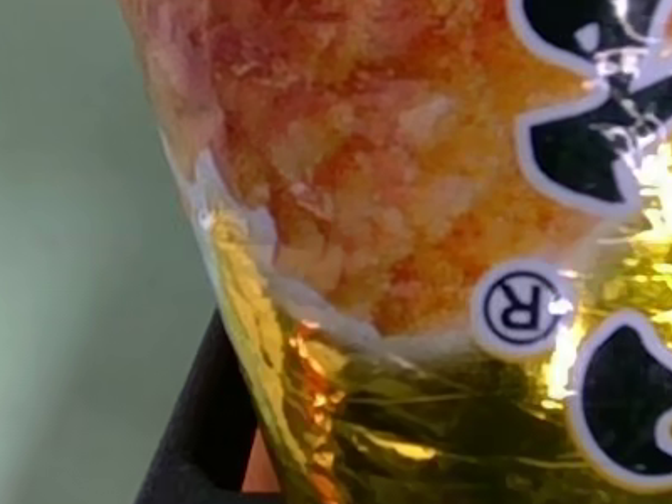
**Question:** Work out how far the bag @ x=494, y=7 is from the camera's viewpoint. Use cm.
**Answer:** ~5.7 cm.

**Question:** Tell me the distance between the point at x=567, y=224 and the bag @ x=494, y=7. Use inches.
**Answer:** ~0.5 in.

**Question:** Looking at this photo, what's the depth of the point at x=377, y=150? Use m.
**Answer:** ~0.062 m.

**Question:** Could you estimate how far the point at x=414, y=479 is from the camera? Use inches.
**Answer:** ~2.8 in.

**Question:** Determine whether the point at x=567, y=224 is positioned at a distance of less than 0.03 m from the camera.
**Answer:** No.

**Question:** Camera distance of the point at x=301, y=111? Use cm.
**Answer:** ~6.2 cm.

